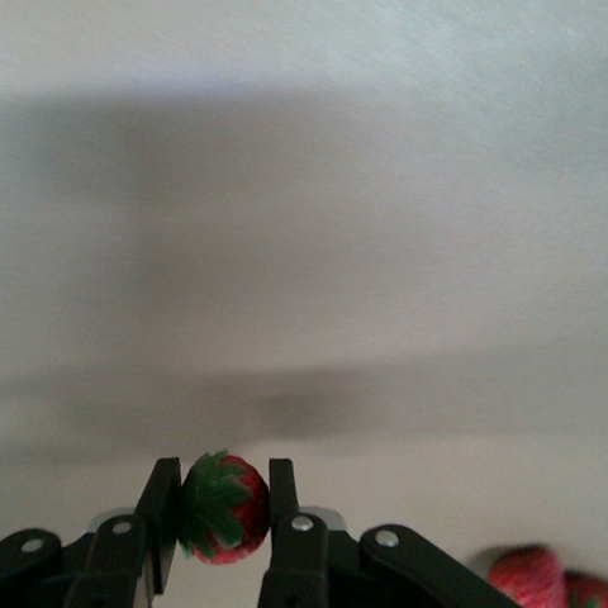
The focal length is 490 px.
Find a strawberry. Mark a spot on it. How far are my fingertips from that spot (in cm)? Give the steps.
Where the fingertips would meet: pixel (224, 484), depth ≈ 16.4 cm
Strawberry: pixel (223, 522), depth ≈ 13.4 cm
Ahead = object depth − fingertip depth = 13.4 − 16.4 = -3.0 cm
Right of the fingertips ≈ 0.2 cm
Down from the fingertips ≈ 0.0 cm
Distance = √(ahead² + right² + down²) = √((-3.0)² + 0.2² + 0.0²) = 3.0 cm
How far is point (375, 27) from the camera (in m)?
0.137
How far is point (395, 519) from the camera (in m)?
0.213
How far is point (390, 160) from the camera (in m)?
0.152
